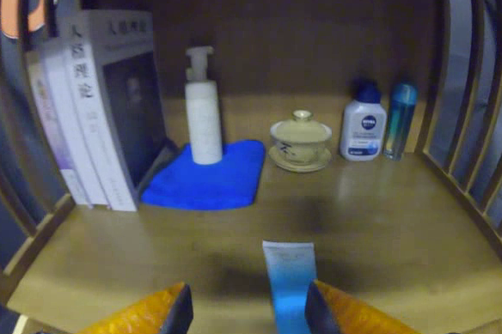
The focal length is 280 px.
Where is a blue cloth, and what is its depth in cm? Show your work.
Location: (190, 186)
Edge pixels: (151, 181), (261, 173)
Size in pixels = sqrt((261 - 151)^2 + (181 - 173)^2) = 110 px
Physical size ≈ 13.6 cm
Depth = focal length * physical size / size in pixels = 280 * 13.6 / 110 = 34.6 cm
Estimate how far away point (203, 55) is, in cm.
31.5
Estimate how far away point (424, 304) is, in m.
0.175
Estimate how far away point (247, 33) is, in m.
0.318
